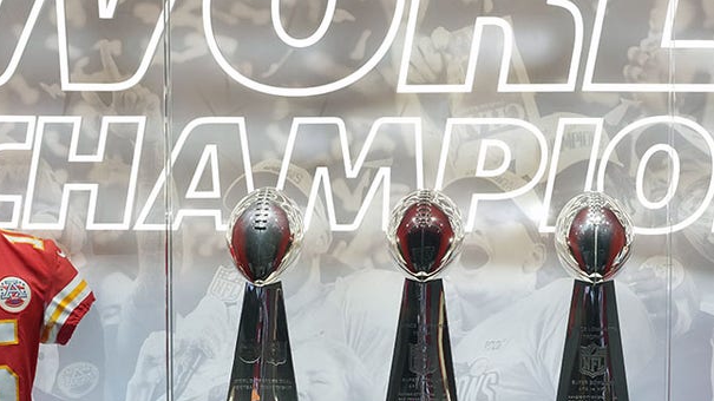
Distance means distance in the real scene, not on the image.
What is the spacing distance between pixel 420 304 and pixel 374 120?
17.3 inches

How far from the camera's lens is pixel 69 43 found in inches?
80.8

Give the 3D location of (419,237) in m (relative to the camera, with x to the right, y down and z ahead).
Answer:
(0.12, 0.07, 1.78)

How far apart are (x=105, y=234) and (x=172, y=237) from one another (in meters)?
0.19

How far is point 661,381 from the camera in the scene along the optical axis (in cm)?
197

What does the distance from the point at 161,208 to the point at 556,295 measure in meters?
0.85

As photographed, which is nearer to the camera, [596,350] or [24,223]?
[596,350]

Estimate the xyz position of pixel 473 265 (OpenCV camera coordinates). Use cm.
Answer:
(25, 14, 207)

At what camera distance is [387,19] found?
2.04 m

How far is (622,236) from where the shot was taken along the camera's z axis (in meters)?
1.76

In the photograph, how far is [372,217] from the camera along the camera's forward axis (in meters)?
2.06

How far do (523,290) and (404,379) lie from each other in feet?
1.30

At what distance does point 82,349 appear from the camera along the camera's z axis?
2.12 metres

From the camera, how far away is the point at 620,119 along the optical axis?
202 cm

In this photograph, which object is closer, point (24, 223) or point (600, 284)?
point (600, 284)

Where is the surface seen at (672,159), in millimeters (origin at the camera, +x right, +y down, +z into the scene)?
(649, -84, 1981)

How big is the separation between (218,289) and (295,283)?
0.56 ft

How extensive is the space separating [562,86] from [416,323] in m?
0.61

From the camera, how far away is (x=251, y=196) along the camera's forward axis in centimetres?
186

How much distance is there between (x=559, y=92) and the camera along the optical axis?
2.04 m
